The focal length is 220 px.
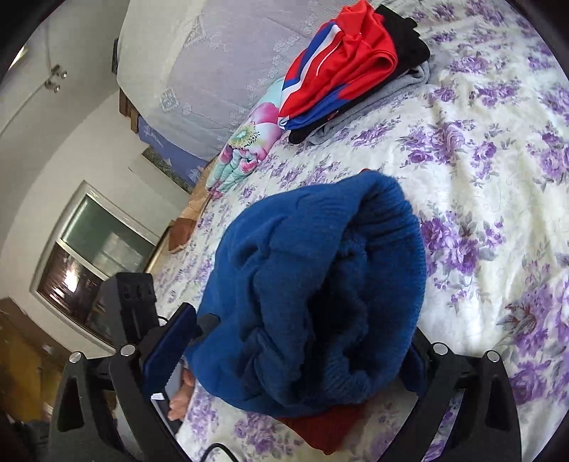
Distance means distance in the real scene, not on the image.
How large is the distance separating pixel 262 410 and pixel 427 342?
0.078 meters

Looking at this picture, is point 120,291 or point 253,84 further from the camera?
point 253,84

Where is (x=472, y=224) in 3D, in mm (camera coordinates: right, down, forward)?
(97, -9, 84)

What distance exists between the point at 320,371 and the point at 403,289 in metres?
0.041

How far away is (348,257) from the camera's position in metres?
0.071

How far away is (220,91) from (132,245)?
154.3 cm

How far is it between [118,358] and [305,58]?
0.419 meters

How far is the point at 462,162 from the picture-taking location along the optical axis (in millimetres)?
103

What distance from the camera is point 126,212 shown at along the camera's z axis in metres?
1.510

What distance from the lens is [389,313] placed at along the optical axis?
70 mm

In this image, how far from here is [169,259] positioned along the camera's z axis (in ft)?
3.352

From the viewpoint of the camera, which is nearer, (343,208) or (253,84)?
(343,208)

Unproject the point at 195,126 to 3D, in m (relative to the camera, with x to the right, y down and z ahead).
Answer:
(-0.506, -0.646, 1.020)

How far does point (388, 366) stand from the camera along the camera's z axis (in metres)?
0.065

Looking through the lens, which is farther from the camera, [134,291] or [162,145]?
[162,145]

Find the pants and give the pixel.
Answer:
(320, 284)

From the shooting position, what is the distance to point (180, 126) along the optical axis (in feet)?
3.396

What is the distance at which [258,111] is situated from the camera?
555mm
